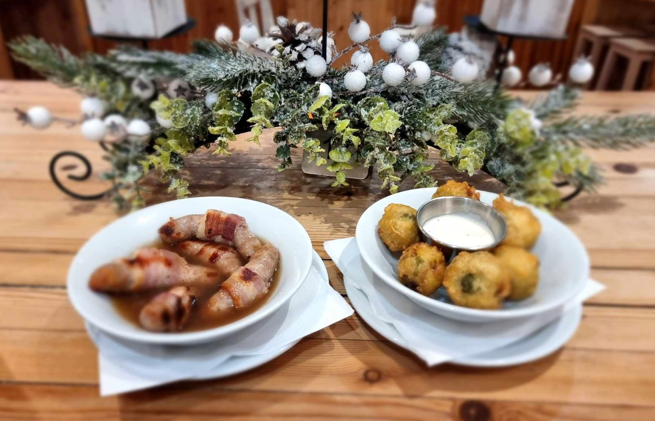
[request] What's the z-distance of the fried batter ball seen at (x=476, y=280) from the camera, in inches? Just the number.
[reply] 14.6
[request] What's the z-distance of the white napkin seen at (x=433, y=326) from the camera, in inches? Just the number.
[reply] 16.2
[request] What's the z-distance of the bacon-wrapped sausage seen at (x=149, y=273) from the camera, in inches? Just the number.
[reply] 14.3
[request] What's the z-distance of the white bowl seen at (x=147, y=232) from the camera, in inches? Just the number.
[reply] 16.0
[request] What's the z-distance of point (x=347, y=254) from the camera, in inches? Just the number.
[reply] 19.5
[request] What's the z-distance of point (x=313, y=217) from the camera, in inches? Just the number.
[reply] 22.6
